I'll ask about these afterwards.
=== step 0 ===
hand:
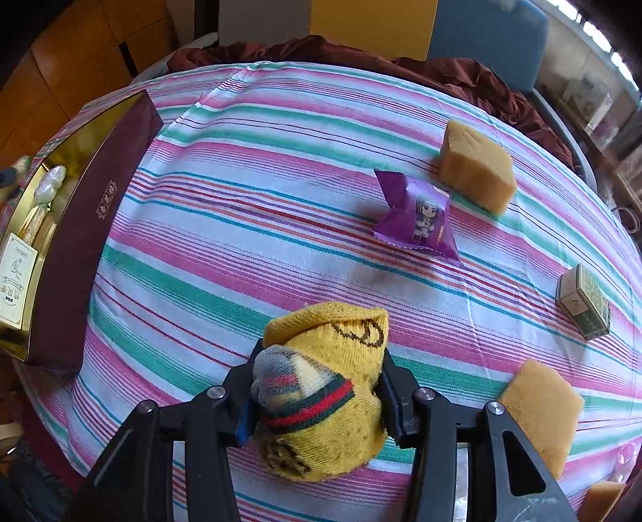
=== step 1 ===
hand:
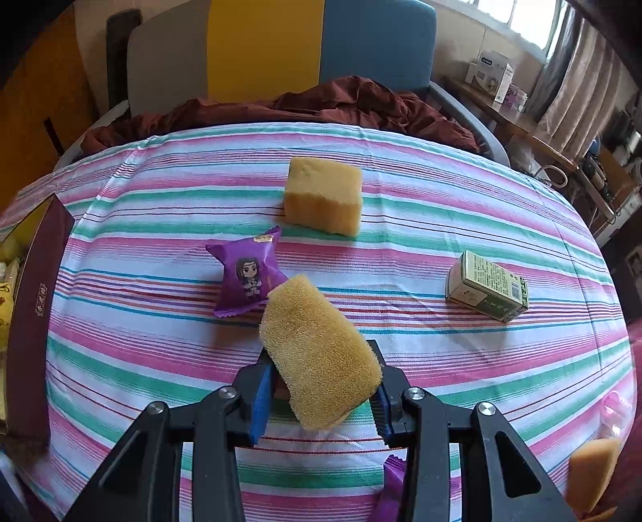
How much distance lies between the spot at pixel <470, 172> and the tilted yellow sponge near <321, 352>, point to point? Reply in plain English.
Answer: A straight line from the spot at pixel <470, 172> to the tilted yellow sponge near <321, 352> would be 33.3 cm long.
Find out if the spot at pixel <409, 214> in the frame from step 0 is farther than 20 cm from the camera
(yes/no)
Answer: no
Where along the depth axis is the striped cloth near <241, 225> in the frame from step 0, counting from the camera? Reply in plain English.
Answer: The camera depth at the striped cloth near <241, 225> in the frame from step 0 is 14.5 cm.
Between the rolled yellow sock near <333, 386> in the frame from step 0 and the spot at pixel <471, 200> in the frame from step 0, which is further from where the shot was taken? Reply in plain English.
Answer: Comparing the rolled yellow sock near <333, 386> in the frame from step 0 and the spot at pixel <471, 200> in the frame from step 0, the more distant object is the spot at pixel <471, 200> in the frame from step 0.
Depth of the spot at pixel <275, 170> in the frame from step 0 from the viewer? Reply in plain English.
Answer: Relative to the camera, the spot at pixel <275, 170> in the frame from step 0 sits at a depth of 16.2 cm.
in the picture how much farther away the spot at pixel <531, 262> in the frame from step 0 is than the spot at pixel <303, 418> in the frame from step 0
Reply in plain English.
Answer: With the spot at pixel <303, 418> in the frame from step 0 set to zero depth, the spot at pixel <531, 262> in the frame from step 0 sits at 7.7 cm.
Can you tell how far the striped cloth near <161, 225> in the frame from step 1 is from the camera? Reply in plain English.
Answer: The distance between the camera and the striped cloth near <161, 225> in the frame from step 1 comes out to 19.0 cm.
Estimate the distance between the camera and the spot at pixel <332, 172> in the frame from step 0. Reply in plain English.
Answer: The spot at pixel <332, 172> in the frame from step 0 appears at a camera distance of 16.2 cm.
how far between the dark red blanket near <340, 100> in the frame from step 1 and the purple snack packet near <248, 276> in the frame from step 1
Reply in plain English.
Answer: The purple snack packet near <248, 276> in the frame from step 1 lies at a distance from the dark red blanket near <340, 100> in the frame from step 1 of about 40.8 cm.
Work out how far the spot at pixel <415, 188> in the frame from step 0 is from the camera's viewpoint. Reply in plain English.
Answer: Measured from the camera, the spot at pixel <415, 188> in the frame from step 0 is 12.0 cm away.
